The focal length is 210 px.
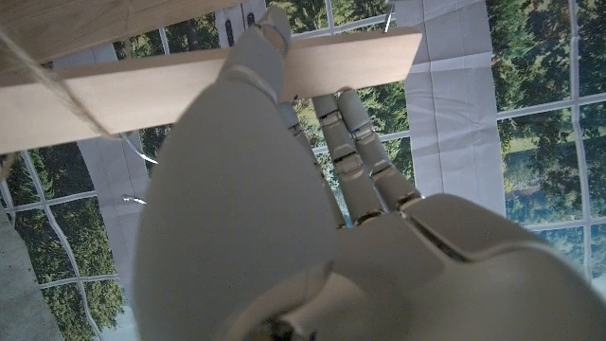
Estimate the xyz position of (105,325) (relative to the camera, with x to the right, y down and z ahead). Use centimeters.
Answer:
(-52.5, 37.5, 57.5)

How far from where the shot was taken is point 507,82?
37.9cm

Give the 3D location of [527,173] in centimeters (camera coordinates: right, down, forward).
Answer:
(42.2, -0.3, 38.7)

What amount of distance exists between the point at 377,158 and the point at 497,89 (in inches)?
16.59

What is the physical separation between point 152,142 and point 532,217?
0.78 metres

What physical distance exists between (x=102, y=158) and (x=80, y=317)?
426 mm

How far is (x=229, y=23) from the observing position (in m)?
0.41

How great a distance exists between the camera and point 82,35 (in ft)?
1.32

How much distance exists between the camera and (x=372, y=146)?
13.4 centimetres

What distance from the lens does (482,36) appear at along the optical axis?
375mm

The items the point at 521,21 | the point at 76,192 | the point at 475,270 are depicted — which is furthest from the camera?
the point at 76,192

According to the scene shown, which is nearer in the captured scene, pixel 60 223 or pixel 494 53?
pixel 494 53

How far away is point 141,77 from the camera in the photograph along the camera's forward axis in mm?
109

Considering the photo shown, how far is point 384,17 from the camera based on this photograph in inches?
15.24

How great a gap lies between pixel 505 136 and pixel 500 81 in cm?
9.1

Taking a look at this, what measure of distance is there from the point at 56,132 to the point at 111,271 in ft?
1.97

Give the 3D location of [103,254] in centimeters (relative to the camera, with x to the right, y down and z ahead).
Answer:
(-49.4, 18.4, 53.6)

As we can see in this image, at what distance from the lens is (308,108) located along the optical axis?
41.7 centimetres

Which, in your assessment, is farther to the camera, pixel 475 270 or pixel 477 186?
pixel 477 186

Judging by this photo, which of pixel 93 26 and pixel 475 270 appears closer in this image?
pixel 475 270

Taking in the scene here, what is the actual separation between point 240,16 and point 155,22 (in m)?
0.17

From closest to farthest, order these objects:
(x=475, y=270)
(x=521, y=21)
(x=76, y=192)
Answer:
(x=475, y=270) < (x=521, y=21) < (x=76, y=192)

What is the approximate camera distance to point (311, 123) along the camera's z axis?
42.0 cm
